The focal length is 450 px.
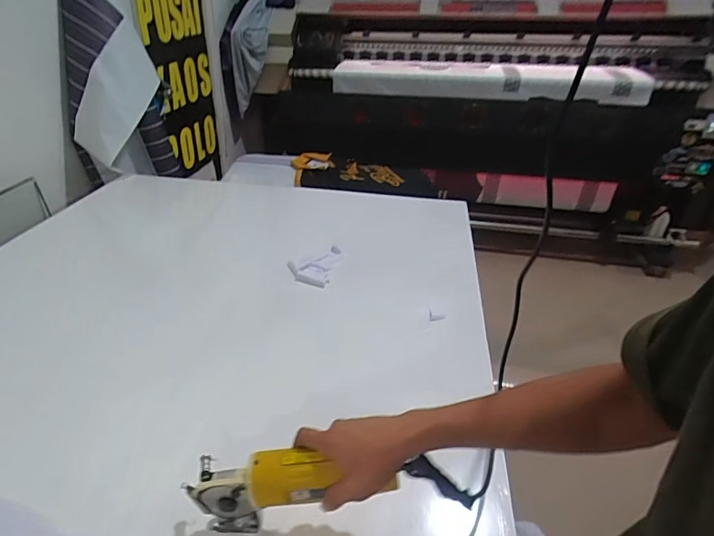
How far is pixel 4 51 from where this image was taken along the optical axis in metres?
1.290

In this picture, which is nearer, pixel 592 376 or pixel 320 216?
pixel 592 376

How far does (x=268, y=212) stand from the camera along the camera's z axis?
1.571 m

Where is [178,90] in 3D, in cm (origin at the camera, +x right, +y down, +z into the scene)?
(-97.3, -96.2, 236.1)

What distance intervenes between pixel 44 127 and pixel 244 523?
1552 mm

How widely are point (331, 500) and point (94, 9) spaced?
75.71 inches

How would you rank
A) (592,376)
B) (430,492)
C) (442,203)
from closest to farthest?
(592,376) → (430,492) → (442,203)

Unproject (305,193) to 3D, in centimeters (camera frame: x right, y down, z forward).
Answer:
(-18.0, -25.8, 153.8)

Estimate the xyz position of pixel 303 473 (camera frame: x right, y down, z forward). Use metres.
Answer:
(-0.061, 0.231, 0.503)

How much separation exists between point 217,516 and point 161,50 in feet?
7.884

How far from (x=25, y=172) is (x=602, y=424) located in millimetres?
1760

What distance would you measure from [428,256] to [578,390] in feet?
3.513

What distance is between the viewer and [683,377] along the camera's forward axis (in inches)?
12.80

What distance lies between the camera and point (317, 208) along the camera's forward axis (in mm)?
1542

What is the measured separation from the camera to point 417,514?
58.8 cm

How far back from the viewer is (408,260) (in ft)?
4.984

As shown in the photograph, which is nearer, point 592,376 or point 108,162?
point 592,376

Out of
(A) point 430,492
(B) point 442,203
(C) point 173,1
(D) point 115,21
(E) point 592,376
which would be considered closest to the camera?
(E) point 592,376

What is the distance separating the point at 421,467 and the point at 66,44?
1813mm

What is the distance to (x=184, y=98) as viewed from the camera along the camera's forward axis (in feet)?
8.088

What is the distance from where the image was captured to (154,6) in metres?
2.169

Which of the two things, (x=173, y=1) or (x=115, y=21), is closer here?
(x=115, y=21)

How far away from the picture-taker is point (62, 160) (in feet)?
5.148
